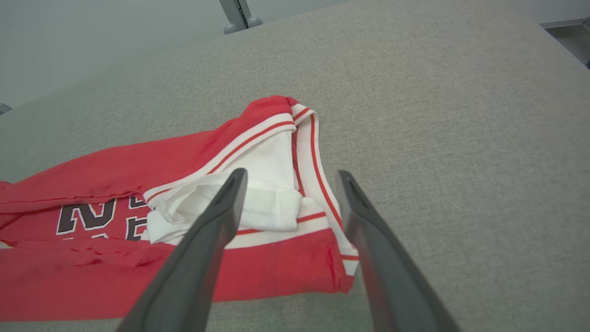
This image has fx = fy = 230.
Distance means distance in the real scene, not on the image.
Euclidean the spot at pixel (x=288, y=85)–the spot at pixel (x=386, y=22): 0.15 meters
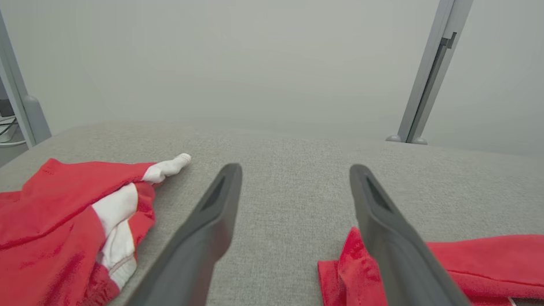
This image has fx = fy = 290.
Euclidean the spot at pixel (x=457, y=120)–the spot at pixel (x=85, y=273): 0.76 meters
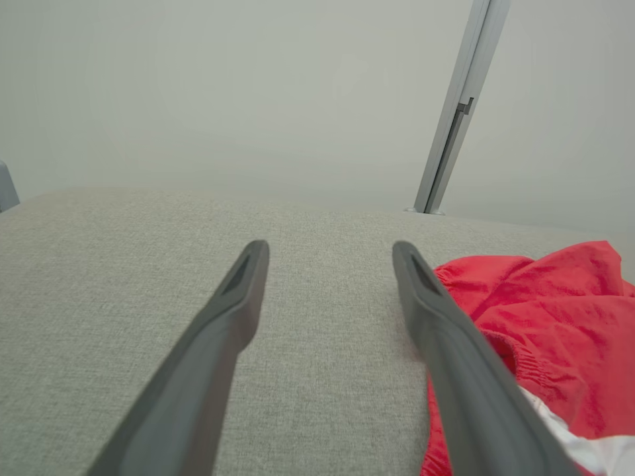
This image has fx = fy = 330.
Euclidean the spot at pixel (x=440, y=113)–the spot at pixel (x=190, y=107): 0.50 meters
